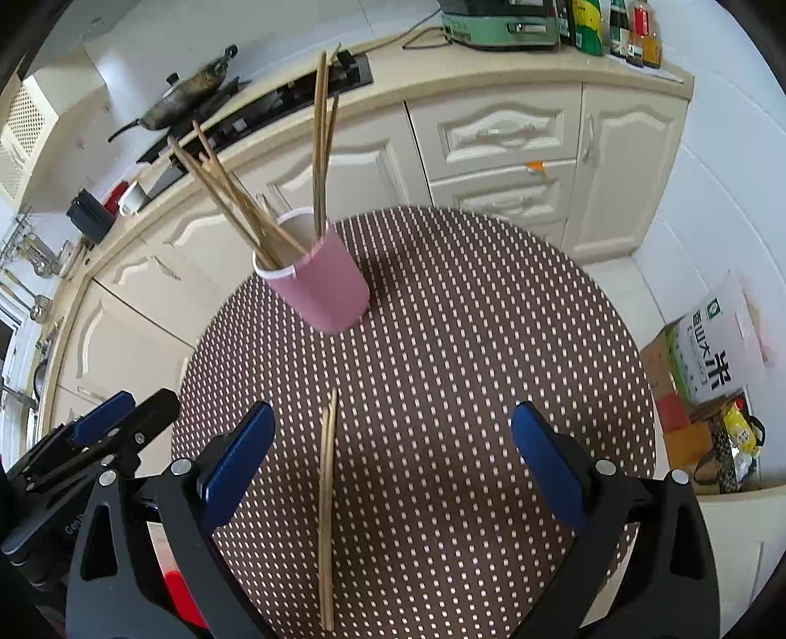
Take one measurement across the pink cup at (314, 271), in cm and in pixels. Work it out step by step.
True size ≈ 7.3 cm
Endpoints: (286, 301), (342, 244)
Size in the image = √((342 − 286)² + (301 − 244)²) = 80 px
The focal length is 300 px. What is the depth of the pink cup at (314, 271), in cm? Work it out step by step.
Depth = focal length × true size / size in the image = 300 × 7.3 / 80 = 27.4 cm
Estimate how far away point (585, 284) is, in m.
0.264
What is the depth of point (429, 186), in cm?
66.3
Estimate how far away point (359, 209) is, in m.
0.706
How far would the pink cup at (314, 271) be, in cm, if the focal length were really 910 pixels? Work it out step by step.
Depth = focal length × true size / size in the image = 910 × 7.3 / 80 = 83.0 cm
